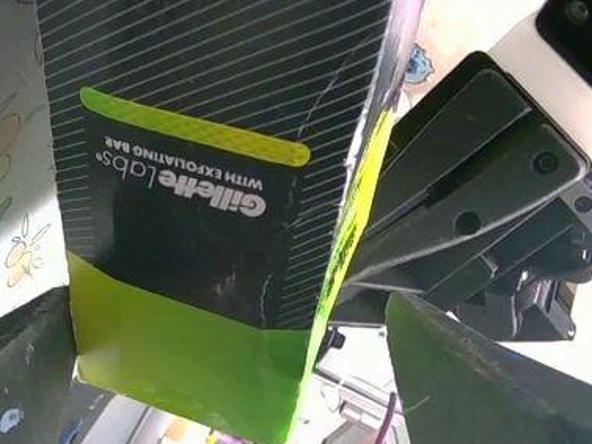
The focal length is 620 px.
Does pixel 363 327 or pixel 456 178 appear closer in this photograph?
pixel 456 178

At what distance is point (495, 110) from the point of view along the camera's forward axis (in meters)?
0.225

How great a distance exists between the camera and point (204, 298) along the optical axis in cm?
11.9

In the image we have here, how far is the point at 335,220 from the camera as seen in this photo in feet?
0.339

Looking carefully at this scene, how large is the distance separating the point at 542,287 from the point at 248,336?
26.7 centimetres

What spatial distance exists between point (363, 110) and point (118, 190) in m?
0.048

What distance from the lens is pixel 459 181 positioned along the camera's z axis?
0.228 m

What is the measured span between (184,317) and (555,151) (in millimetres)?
151

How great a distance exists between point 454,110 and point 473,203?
3.5 cm

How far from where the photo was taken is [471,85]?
0.228 m

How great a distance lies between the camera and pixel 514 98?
224 millimetres

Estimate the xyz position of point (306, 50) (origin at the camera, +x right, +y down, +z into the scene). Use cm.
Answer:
(0.1, -2.4, 8.6)

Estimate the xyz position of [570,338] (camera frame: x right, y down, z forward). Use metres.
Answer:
(0.156, 0.066, 0.364)

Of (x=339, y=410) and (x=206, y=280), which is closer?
(x=206, y=280)

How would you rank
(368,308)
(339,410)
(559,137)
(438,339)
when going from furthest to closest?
(339,410)
(368,308)
(559,137)
(438,339)

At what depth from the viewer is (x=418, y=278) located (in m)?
0.250

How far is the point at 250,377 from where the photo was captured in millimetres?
129

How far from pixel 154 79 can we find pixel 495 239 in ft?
0.571

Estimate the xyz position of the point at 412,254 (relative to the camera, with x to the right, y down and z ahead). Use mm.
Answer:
(40, 11, 217)

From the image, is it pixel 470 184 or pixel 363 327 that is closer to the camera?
pixel 470 184

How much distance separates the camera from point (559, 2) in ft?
0.728

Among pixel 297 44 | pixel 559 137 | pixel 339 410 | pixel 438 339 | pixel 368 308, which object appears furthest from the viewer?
pixel 339 410

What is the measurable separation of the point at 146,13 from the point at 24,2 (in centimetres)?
5.2
